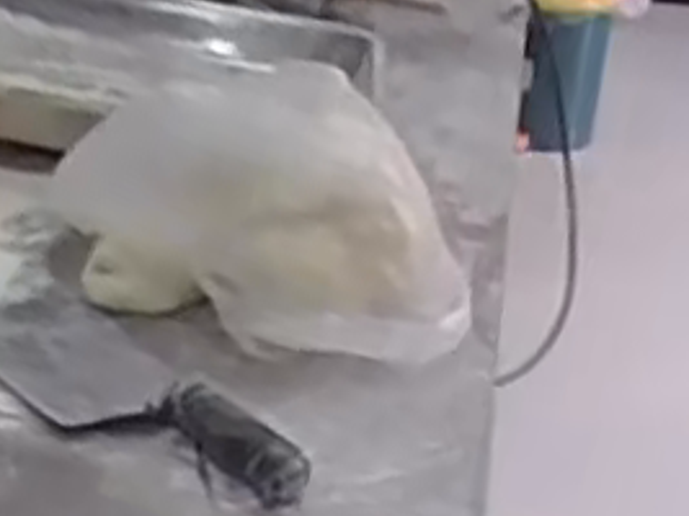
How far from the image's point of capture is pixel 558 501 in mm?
1742

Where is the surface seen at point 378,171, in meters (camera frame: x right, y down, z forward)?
(0.017, -0.045, 0.834)

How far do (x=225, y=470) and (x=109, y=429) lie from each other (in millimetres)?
68

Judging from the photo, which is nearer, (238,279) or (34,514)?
(34,514)

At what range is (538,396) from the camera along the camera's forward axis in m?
1.70

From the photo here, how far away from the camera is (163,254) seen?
83.4 cm

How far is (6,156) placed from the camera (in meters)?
1.00

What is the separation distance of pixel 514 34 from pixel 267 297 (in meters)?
0.56

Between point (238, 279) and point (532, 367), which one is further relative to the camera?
point (532, 367)

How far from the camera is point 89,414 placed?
30.01 inches

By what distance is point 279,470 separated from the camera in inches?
27.63

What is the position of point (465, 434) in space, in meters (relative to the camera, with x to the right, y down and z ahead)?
(0.059, 0.087, 0.789)

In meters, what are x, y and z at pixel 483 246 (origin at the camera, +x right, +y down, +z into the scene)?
(0.081, -0.007, 0.943)

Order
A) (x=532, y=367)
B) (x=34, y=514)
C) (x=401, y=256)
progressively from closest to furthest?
(x=34, y=514) < (x=401, y=256) < (x=532, y=367)

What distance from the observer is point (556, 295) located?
1.73m

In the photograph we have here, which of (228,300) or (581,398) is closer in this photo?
(228,300)

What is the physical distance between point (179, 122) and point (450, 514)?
0.836 feet

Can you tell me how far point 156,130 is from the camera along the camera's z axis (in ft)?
2.73

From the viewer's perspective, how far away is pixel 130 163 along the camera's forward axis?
0.85 metres

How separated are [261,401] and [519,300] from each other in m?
0.92

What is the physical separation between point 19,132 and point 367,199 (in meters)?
0.28

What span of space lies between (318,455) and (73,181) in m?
0.25

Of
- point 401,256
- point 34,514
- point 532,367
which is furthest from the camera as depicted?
point 532,367
